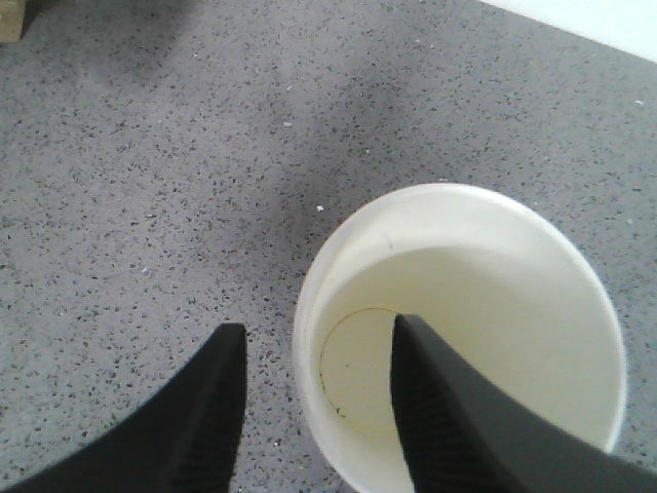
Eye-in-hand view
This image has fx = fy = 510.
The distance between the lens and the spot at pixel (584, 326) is 14.8 cm.
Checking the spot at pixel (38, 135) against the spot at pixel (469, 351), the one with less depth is the spot at pixel (469, 351).
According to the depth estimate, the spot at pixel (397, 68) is 33.7 cm from the camera.
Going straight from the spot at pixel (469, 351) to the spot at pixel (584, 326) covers 5.1 cm.
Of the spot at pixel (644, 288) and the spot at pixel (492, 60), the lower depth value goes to the spot at pixel (644, 288).
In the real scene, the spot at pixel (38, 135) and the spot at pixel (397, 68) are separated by 22.4 cm, point to point.
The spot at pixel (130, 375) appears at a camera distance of 25.5 cm.
